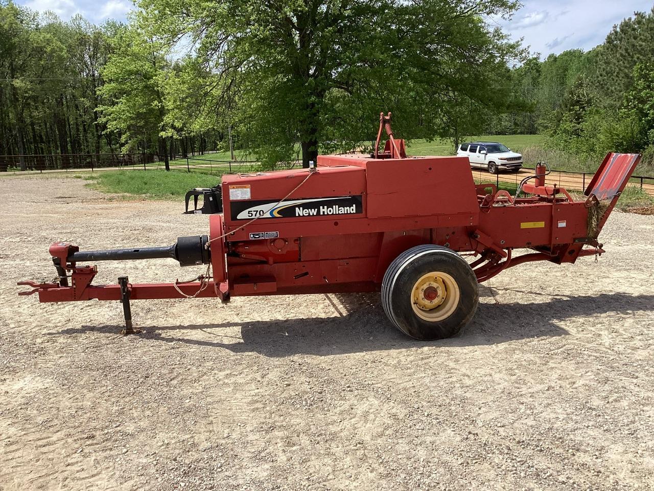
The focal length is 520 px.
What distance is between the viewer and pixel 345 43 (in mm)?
15836

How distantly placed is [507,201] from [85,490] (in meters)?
5.07

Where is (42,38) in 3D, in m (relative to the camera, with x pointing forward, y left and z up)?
(42.31, 23.26, 16.95)

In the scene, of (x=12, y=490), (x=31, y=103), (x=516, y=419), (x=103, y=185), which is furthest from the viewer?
(x=31, y=103)

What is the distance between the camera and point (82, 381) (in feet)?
14.9

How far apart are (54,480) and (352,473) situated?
1866 millimetres

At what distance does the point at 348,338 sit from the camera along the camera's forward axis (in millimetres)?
5473

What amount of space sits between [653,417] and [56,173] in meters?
36.2

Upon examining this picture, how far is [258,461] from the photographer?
337 centimetres

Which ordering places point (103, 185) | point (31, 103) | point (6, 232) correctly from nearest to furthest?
1. point (6, 232)
2. point (103, 185)
3. point (31, 103)

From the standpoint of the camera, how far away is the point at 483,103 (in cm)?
1777

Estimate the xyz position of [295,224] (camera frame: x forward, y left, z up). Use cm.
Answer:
(522, 32, 21)

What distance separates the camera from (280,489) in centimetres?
311

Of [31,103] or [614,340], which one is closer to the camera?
[614,340]

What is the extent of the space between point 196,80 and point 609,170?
13.5 m

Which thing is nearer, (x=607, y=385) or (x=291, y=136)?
(x=607, y=385)

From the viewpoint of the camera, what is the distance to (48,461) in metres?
3.42

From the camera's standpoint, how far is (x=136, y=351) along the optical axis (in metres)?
5.18

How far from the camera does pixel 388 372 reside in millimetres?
4586

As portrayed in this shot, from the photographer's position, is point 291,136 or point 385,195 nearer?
point 385,195

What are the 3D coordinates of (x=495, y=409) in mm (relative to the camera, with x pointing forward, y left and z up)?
(3924, -1281, -1242)

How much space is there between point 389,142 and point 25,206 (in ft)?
46.4

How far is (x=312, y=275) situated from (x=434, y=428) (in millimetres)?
2287
